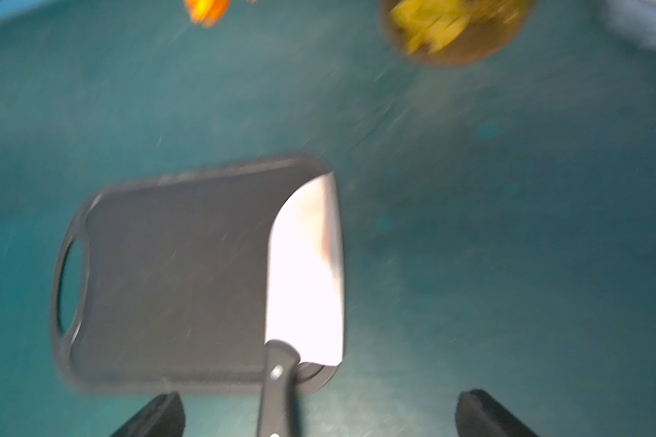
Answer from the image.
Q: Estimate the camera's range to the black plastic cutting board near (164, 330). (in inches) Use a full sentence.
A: From where the picture was taken, the black plastic cutting board near (164, 330) is about 11.5 inches away.
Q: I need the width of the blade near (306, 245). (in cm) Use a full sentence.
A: The true width of the blade near (306, 245) is 6.9 centimetres.
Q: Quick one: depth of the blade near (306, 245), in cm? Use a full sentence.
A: From the lens, the blade near (306, 245) is about 27.7 centimetres away.
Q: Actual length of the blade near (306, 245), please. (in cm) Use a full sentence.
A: The actual length of the blade near (306, 245) is close to 15.5 centimetres.
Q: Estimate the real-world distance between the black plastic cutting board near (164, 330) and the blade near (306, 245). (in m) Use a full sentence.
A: A string stretched from the black plastic cutting board near (164, 330) to the blade near (306, 245) would measure 0.160 metres.
